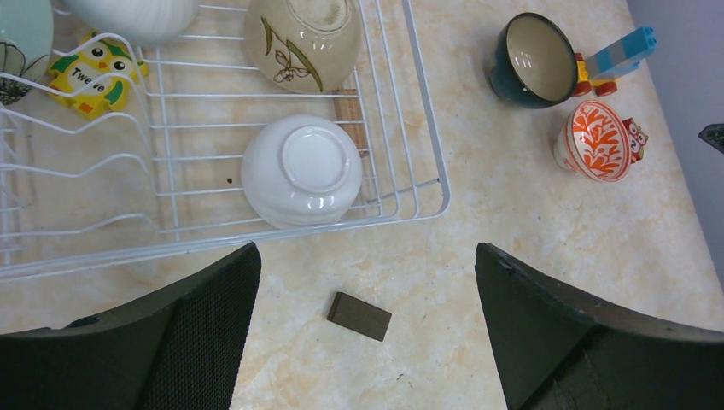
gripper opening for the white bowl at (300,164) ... 10.2cm
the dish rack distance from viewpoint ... 31.6cm
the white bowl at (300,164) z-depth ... 30.2cm
